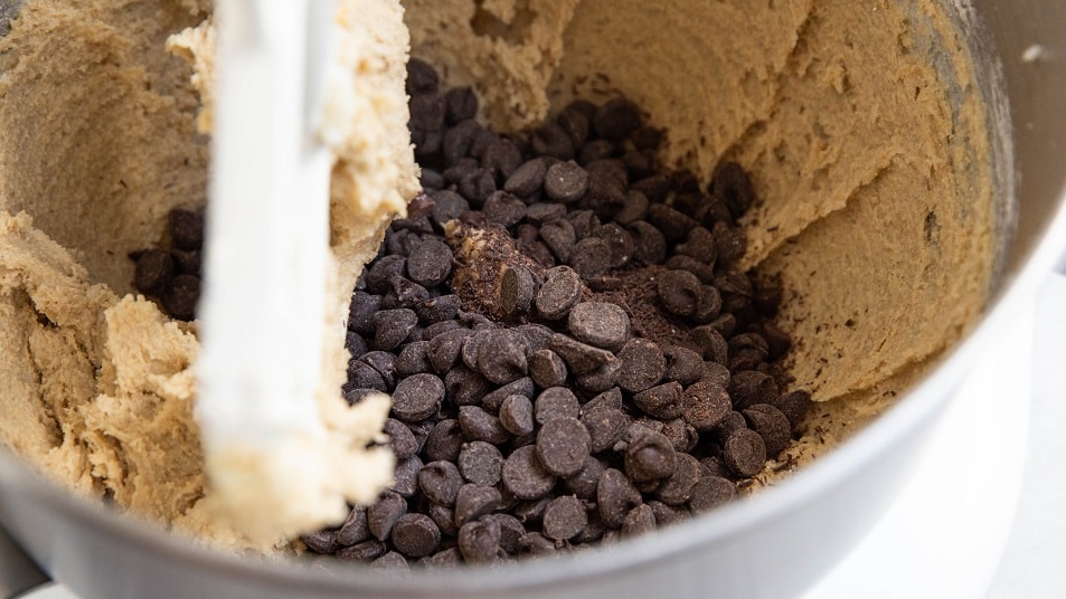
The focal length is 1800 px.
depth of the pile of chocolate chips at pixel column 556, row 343 0.325 meters.
